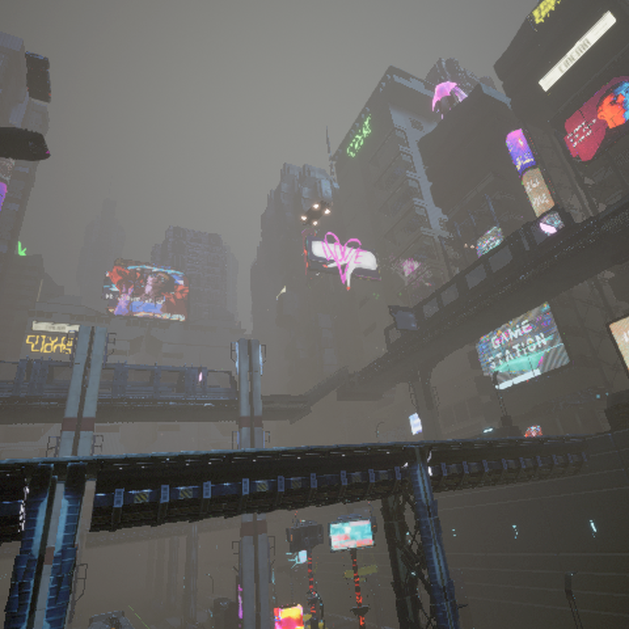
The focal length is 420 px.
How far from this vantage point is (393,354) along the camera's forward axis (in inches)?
1703

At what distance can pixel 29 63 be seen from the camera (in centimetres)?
3868

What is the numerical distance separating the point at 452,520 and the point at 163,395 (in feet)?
89.5

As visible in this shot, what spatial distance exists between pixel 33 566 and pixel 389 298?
62.7 meters

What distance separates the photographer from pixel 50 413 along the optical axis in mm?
36438

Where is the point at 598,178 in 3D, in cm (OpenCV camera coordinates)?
(2617, -1248, 3675)

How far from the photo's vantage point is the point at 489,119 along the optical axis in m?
49.3

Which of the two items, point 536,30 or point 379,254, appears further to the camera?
point 379,254

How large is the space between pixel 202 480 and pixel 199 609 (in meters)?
62.9

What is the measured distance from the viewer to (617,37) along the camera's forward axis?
35994 millimetres

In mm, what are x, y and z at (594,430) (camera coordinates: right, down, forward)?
(23415, 9664, 33623)

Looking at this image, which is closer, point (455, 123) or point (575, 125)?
point (575, 125)

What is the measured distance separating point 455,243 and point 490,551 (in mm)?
35092

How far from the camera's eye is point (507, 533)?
2852 cm

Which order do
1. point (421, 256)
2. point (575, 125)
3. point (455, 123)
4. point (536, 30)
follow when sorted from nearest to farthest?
point (575, 125), point (536, 30), point (455, 123), point (421, 256)

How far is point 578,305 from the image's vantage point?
39906mm

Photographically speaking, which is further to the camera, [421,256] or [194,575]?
[421,256]

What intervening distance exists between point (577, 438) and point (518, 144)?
3676 centimetres

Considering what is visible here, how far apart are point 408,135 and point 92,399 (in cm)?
6658

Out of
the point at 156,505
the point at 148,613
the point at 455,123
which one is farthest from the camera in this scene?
the point at 148,613

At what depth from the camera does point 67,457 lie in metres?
13.0

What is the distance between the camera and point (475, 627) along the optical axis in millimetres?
30254

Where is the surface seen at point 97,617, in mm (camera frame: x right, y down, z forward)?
(-17744, 25046, 36235)
